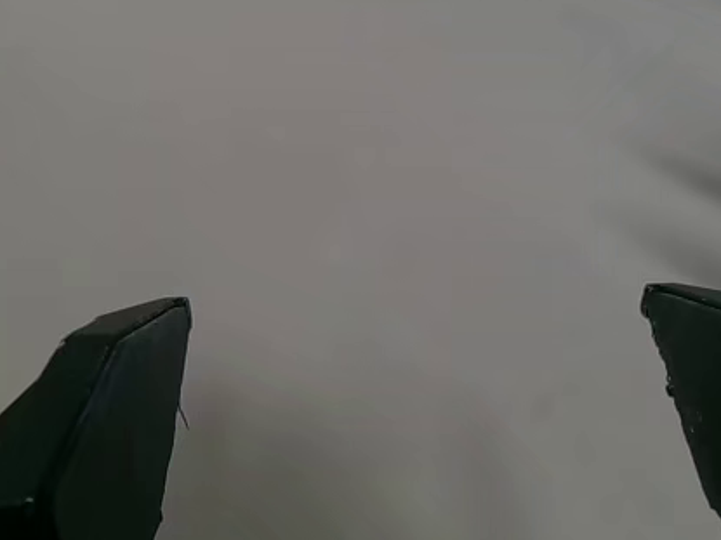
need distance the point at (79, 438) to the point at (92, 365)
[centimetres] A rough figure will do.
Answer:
I'd say 1 cm.
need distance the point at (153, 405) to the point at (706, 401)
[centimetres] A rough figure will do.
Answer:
I'd say 7 cm.
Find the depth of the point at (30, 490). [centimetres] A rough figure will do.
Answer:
I'd say 6 cm.
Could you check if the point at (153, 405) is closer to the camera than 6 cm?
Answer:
Nope.
